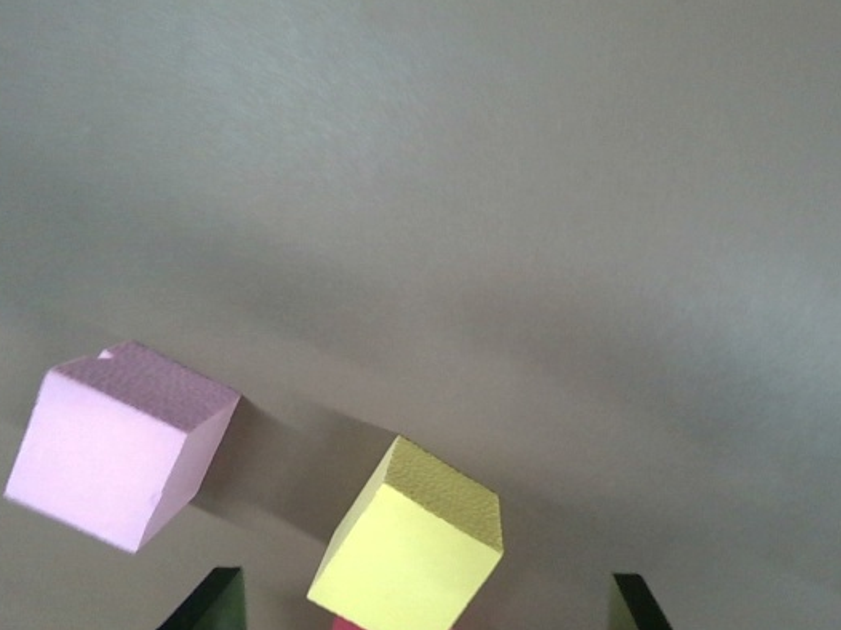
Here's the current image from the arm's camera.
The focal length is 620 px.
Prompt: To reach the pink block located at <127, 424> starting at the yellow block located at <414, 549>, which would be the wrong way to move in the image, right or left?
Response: right

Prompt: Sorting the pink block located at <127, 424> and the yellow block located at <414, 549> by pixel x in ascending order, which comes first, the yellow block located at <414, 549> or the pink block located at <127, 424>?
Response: the pink block

